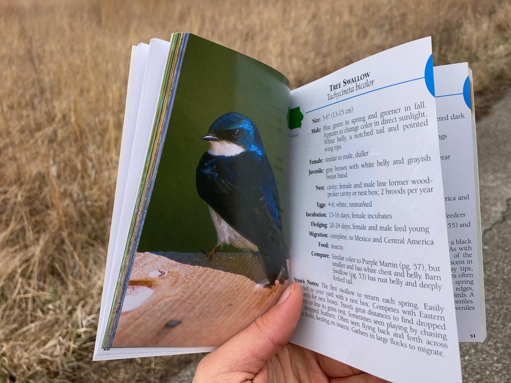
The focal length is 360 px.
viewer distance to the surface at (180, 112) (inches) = 6.6
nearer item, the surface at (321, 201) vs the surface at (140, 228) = surface at (140, 228)
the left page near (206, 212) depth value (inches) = 7.0
